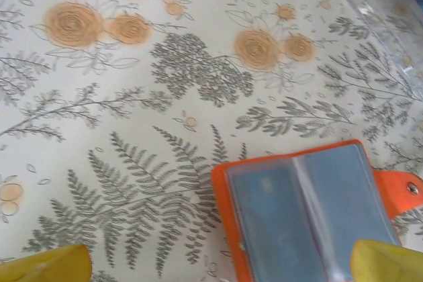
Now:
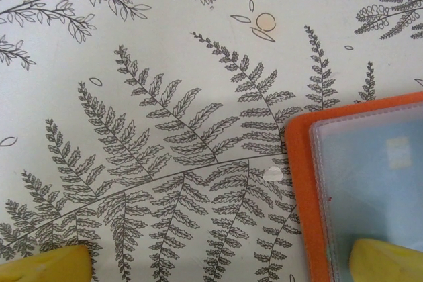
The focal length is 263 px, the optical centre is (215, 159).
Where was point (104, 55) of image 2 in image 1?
[104, 136]
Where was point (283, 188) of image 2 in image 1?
[200, 207]
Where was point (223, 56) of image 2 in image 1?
[169, 138]
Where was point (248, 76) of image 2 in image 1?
[182, 148]
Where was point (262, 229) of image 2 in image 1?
[189, 230]
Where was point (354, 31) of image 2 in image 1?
[235, 128]
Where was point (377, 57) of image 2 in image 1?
[247, 140]
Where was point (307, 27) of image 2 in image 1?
[211, 125]
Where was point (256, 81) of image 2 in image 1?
[186, 151]
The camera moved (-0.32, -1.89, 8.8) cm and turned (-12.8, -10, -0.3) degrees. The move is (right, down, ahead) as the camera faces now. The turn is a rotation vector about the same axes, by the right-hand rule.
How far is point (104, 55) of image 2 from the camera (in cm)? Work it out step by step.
In image 1: (104, 136)
Lens distortion: small
Corrected for the turn = (104, 136) rotated by (12.8, 10, 0.3) degrees = (152, 77)
Disparity in x = 152 − 104 = 48 px
Pixels from centre = 152 − 215 = -63 px
Depth = (focal length × move right − pixels from centre × move ahead) ÷ disparity = (263 × (-0.32) − (-63) × 8.8) ÷ 48 = (-84.16 − (-554.4)) ÷ 48 = 470.24 ÷ 48 = 9.8 cm
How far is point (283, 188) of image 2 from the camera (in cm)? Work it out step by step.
In image 1: (200, 207)
Lens distortion: small
Corrected for the turn = (200, 207) rotated by (12.8, 10, 0.3) degrees = (246, 148)
Disparity in y = 148 − 188 = -40 px
Pixels from centre = 148 − 159 = -11 px
Depth = (focal length × move down − pixels from centre × move ahead) ÷ disparity = (263 × (-1.89) − (-11) × 8.8) ÷ (-40) = (-497.07 − (-96.8)) ÷ (-40) = -400.27 ÷ (-40) = 10.0 cm
